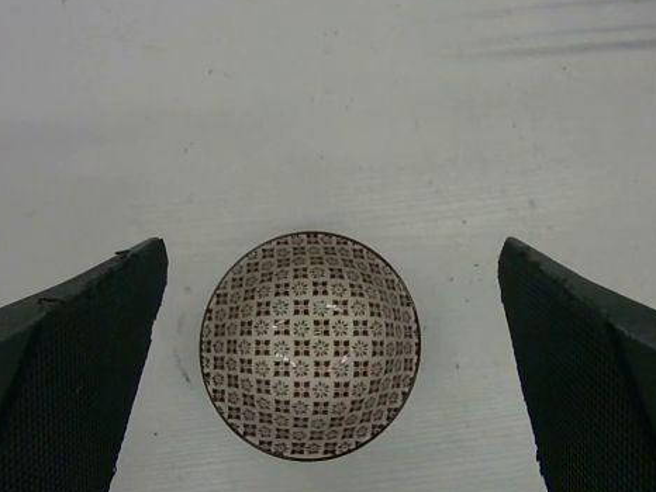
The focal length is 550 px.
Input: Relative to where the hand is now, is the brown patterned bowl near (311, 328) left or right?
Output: Left.
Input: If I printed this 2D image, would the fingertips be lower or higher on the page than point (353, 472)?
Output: Higher.
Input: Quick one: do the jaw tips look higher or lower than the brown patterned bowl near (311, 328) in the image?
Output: Higher.
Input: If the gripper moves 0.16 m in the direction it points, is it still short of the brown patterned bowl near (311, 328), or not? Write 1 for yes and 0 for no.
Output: 0
